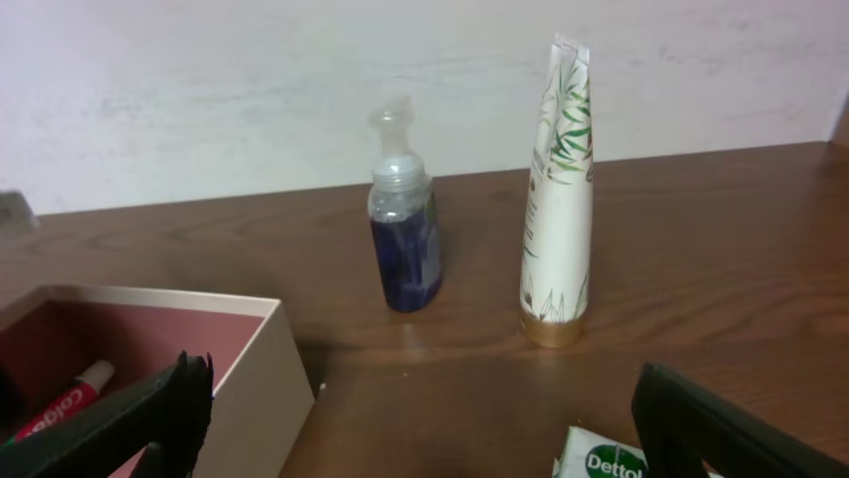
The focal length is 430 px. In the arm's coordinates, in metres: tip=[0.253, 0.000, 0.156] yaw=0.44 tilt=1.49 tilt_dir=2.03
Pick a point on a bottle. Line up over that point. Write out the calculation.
Bottle: at (402, 205)
Spot straight below the gripper: below the picture
Error right in the picture ≈ -0.025 m
Error up in the picture ≈ 0.231 m
Picture right, in the arm's axes = (cos(yaw), sin(yaw)) = (cos(0.44), sin(0.44)) = (0.905, 0.426)
Picture up, in the arm's axes = (-sin(yaw), cos(yaw)) = (-0.426, 0.905)
Move = error right · picture right + error up · picture up = -0.025 · (0.905, 0.426) + 0.231 · (-0.426, 0.905) = (-0.121, 0.198) m
Goal = tip + move = (0.253, 0.000) + (-0.121, 0.198) = (0.132, 0.198) m
Length of the move = √((-0.121)² + 0.198²) = 0.232 m
Lined up before moving (within 0.02 m)? 0.232 ≥ 0.02, so no
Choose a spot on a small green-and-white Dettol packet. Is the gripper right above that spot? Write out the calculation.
Small green-and-white Dettol packet: at (597, 457)
Spot straight below the gripper: below the picture
Error right in the picture ≈ 0.069 m
Error up in the picture ≈ 0.069 m
Picture right, in the arm's axes = (cos(yaw), sin(yaw)) = (cos(0.44), sin(0.44)) = (0.905, 0.426)
Picture up, in the arm's axes = (-sin(yaw), cos(yaw)) = (-0.426, 0.905)
Move = error right · picture right + error up · picture up = 0.069 · (0.905, 0.426) + 0.069 · (-0.426, 0.905) = (0.033, 0.092) m
Goal = tip + move = (0.253, 0.000) + (0.033, 0.092) = (0.286, 0.092) m
Length of the move = √(0.033² + 0.092²) = 0.098 m
Lined up (within 0.02 m)? 0.098 ≥ 0.02, so no
